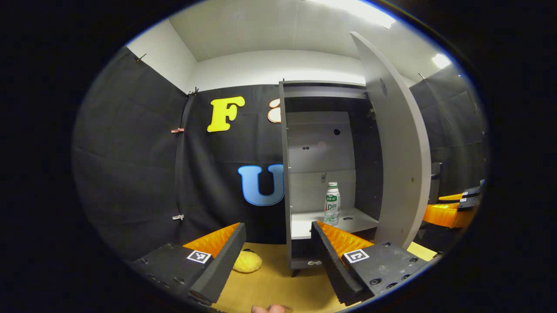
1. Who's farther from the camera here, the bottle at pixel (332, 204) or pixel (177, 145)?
Pixel (177, 145)
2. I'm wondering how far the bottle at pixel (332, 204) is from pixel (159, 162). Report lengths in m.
0.998 m
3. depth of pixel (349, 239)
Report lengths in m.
0.090 m
